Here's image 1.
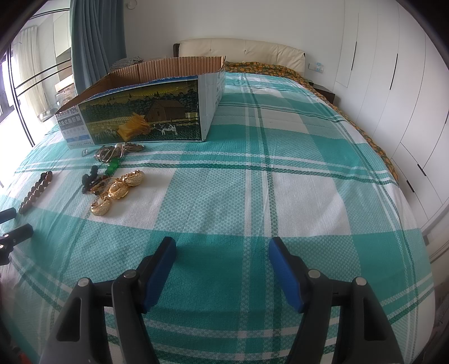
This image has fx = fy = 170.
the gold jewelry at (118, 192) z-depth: 15 centimetres
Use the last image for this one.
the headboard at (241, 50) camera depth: 159 centimetres
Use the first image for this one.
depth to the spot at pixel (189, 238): 13 centimetres
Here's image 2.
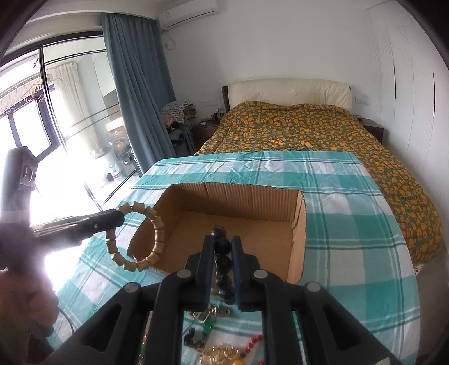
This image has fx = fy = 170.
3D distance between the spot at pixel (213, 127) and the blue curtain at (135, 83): 123 centimetres
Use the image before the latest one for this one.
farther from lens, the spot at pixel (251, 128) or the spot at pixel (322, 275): the spot at pixel (251, 128)
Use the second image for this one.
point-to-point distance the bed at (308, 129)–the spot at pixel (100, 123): 310 centimetres
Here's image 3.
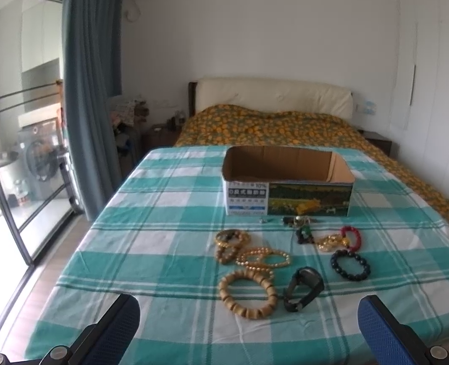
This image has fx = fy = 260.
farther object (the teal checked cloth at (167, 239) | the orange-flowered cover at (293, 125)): the orange-flowered cover
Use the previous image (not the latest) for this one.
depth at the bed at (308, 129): 148 centimetres
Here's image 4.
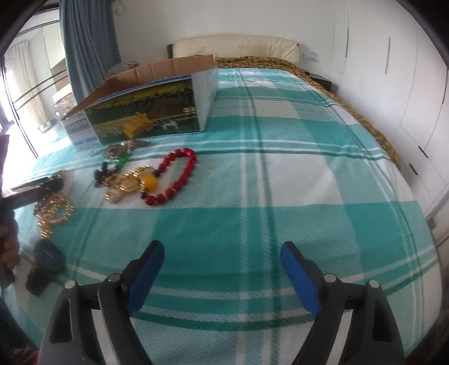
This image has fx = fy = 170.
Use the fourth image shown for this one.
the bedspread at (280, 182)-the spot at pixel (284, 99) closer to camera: the bedspread at (280, 182)
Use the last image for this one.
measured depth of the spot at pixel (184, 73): 32 centimetres
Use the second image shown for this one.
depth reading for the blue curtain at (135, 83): 138 centimetres
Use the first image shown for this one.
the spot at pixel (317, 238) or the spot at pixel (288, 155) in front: the spot at pixel (317, 238)
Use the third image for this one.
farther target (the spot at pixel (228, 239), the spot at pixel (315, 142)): the spot at pixel (315, 142)
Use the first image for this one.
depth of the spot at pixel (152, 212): 14 centimetres
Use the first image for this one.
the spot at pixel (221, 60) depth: 27 centimetres
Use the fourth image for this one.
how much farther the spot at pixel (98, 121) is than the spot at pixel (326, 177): 4 centimetres
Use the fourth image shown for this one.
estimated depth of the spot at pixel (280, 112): 26 centimetres
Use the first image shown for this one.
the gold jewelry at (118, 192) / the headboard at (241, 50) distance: 233 centimetres
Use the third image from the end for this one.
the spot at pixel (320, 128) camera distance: 150 centimetres
